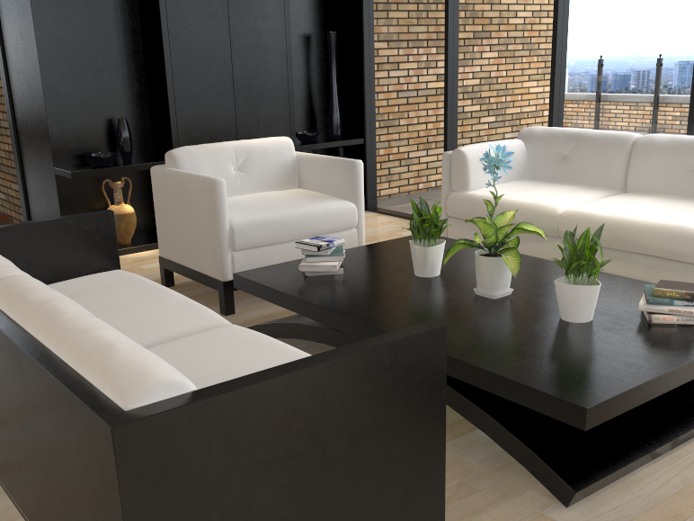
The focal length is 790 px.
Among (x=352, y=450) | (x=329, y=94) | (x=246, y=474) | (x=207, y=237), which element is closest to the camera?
(x=246, y=474)

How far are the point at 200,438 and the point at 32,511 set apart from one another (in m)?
0.81

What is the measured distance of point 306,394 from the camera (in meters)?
1.60

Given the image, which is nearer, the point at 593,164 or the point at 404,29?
the point at 593,164

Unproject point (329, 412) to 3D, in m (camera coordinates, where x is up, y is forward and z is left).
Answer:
(-0.32, 1.65, 0.04)

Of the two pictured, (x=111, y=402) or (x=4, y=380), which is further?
(x=4, y=380)

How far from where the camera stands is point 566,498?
7.85 ft

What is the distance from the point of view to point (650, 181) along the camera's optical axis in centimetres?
449

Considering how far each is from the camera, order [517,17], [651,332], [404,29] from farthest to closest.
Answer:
[404,29]
[517,17]
[651,332]

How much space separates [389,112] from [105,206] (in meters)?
2.44

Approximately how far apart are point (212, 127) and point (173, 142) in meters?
0.34

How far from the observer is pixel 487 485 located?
2.54 m

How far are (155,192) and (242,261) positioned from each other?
2.72 feet

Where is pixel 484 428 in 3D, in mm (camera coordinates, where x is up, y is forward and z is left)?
(-561, 2625, -460)

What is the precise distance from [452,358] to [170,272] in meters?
2.65

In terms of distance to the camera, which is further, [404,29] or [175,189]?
[404,29]

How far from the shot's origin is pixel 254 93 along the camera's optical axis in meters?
6.20

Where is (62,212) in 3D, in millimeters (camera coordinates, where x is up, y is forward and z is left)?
(346, 5789, 2076)

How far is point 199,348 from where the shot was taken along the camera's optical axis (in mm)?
2391

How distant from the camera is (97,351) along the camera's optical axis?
1.59 m

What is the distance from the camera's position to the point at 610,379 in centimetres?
247

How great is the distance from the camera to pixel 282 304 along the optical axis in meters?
3.52

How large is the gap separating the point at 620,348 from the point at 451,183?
2.37 meters
